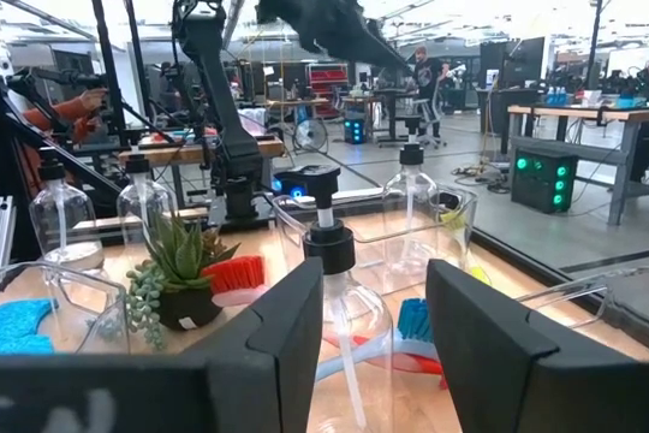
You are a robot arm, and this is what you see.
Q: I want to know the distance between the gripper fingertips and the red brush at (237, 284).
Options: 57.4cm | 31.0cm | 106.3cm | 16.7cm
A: 31.0cm
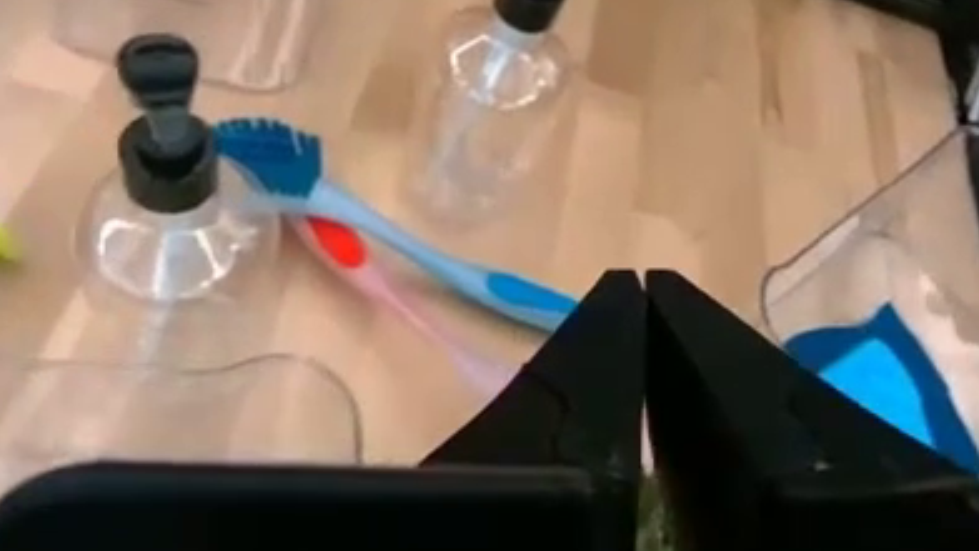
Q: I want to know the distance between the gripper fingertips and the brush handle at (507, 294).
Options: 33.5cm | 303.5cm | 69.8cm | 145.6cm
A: 33.5cm
